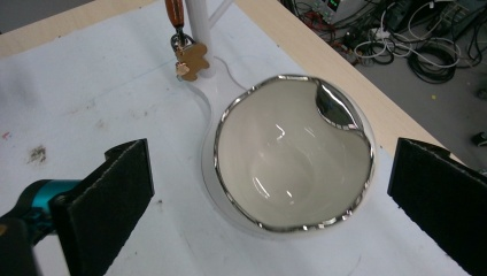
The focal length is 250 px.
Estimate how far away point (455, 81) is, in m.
1.166
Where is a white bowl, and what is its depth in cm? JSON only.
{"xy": [294, 140], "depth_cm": 26.7}
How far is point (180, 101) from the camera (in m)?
0.321
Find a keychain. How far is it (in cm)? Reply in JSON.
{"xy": [190, 50], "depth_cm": 26.2}
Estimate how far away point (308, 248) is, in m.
0.246
